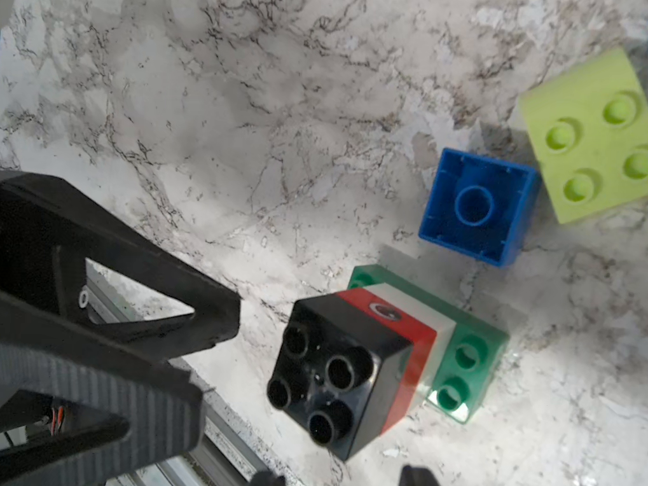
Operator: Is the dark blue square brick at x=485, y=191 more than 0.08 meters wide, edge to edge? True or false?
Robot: False
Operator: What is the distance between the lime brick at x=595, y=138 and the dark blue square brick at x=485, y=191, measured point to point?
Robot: About 0.035 meters
